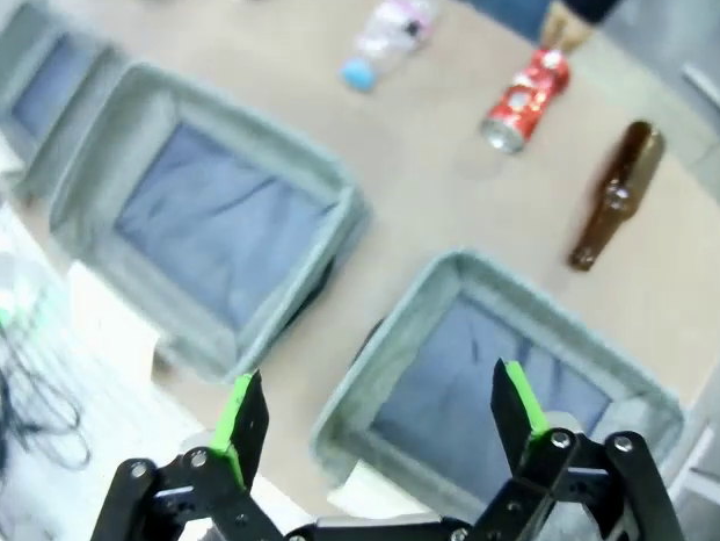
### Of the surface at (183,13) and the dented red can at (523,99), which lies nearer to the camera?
dented red can at (523,99)

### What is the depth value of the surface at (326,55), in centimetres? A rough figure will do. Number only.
46

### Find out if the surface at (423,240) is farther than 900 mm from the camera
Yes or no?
no

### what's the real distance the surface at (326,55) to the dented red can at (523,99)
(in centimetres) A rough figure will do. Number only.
23

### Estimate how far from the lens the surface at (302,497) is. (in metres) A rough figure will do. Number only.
0.40

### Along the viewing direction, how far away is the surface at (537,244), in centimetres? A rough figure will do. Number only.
41

